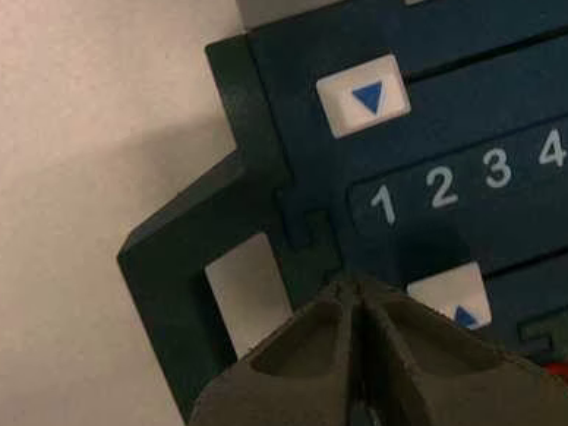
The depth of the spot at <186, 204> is 16 centimeters.
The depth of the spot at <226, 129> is 24 centimeters.
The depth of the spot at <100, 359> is 26 centimeters.
